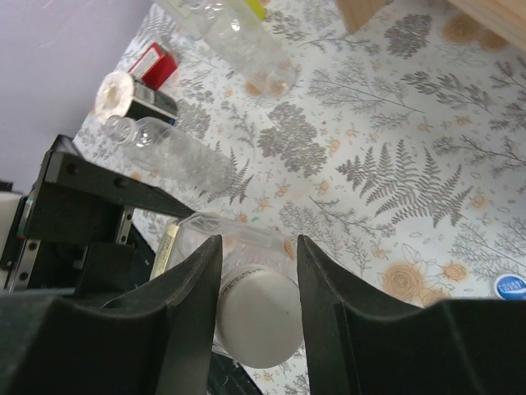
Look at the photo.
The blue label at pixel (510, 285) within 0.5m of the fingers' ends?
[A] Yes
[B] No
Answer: A
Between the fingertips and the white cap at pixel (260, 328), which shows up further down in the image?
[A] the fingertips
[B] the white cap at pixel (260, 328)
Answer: B
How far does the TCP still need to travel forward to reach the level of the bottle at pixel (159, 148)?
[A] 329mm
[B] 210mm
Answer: B
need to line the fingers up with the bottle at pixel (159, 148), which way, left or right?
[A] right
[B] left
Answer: B
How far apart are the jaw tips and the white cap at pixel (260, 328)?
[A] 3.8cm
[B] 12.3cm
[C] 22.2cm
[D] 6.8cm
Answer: A
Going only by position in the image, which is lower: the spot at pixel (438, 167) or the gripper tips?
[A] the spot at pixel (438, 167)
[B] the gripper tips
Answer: B
